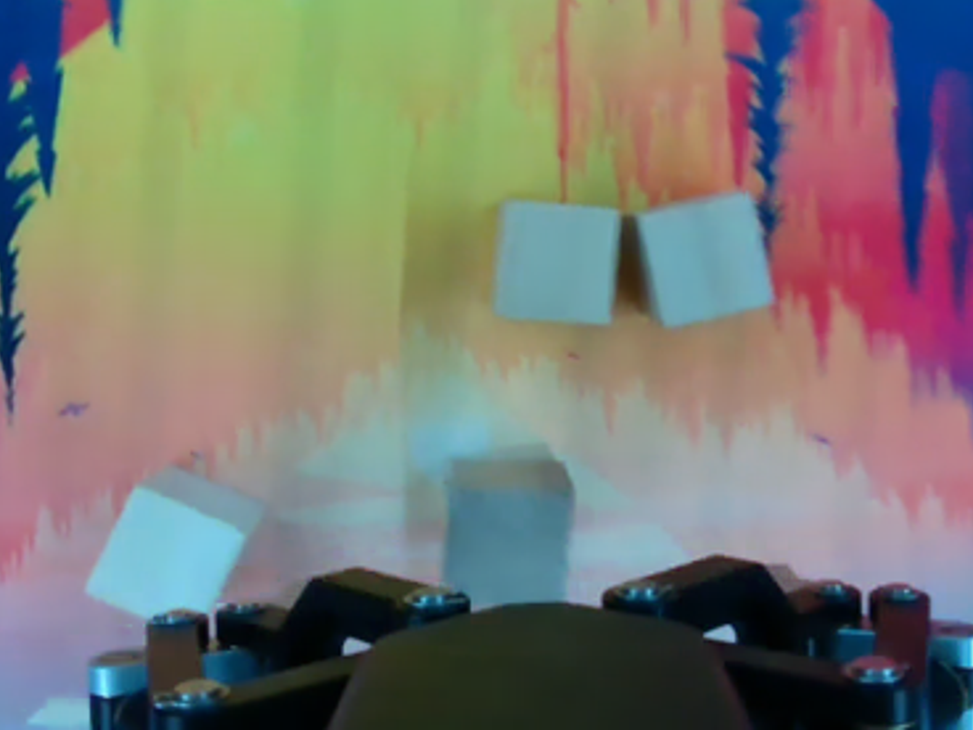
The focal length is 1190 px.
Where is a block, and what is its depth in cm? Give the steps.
Pixel: (191, 519)
Endpoints: (141, 618), (208, 479)
Span in pixels = √((208 − 141)² + (618 − 479)²) = 154 px
Actual span ≈ 4.3 cm
Distance = focal length × actual span ÷ span in pixels = 1190 × 4.3 ÷ 154 = 33.2 cm
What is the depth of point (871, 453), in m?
0.399
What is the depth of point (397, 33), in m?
0.366
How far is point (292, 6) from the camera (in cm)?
36.1
